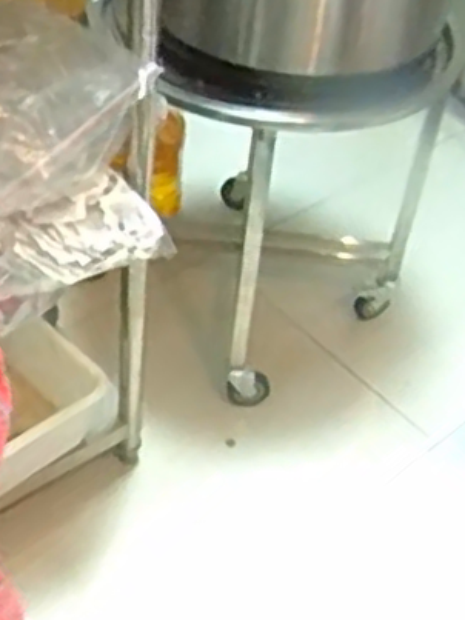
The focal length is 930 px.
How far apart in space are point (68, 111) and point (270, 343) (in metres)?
0.932

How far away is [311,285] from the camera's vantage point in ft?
6.204

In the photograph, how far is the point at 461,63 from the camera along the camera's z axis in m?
2.444

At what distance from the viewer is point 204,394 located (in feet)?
5.811

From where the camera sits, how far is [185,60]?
1365 millimetres

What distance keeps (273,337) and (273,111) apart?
28.13 inches

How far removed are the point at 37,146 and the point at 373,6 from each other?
0.608m

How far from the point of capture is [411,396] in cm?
175.3

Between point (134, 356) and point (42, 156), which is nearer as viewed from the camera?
point (42, 156)

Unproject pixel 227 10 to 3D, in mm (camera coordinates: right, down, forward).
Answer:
(-8, -428, 1313)

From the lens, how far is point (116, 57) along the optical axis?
1.034 m

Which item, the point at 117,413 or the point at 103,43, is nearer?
the point at 103,43

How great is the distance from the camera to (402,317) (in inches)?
73.07

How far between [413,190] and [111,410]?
76.2cm

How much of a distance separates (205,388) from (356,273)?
14.91 inches

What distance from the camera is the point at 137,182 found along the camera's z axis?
1147 millimetres

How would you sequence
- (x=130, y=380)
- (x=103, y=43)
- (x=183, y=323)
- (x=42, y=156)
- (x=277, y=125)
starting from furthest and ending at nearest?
(x=183, y=323) → (x=130, y=380) → (x=277, y=125) → (x=103, y=43) → (x=42, y=156)

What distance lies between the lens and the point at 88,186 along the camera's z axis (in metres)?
1.101

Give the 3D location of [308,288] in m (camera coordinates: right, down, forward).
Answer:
(0.153, -0.045, 1.891)

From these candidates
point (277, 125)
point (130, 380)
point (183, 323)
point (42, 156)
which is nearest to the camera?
point (42, 156)

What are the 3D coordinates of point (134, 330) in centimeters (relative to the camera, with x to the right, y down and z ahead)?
(-14.3, 2.8, 135.0)

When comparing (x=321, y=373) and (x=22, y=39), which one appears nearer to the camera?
(x=22, y=39)

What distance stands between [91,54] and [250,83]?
13.66 inches
